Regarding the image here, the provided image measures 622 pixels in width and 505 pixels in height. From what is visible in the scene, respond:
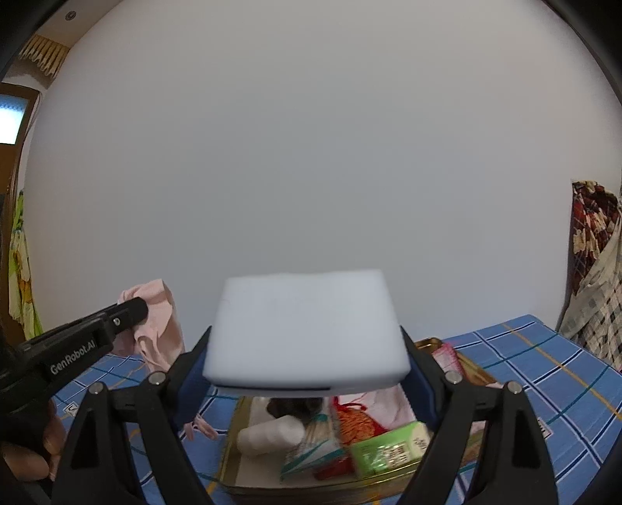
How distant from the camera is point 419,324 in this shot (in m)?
0.380

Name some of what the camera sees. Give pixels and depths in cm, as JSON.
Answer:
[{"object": "white sponge", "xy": [306, 329], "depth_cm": 9.8}, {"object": "gold tray", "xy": [233, 447], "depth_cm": 20.1}]

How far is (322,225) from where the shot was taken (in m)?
0.376

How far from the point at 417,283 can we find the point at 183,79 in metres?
0.627

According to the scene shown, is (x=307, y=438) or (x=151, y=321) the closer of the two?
(x=151, y=321)

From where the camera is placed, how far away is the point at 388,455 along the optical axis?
13.1 cm

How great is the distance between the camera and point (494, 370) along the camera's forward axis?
230mm

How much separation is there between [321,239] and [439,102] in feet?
1.113

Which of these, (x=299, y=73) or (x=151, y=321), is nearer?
(x=151, y=321)

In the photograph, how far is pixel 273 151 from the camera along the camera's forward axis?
361 mm

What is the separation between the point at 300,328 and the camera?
0.323 ft

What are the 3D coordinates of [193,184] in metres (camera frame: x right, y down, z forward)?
(-0.206, -0.152, 0.395)

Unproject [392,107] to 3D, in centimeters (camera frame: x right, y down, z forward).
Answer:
(15.0, -26.6, 31.3)

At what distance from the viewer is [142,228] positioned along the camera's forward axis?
1.416 feet

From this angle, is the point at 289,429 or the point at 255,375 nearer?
the point at 255,375

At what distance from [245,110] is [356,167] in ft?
0.732

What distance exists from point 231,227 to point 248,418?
1.013ft

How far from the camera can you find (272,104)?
339mm
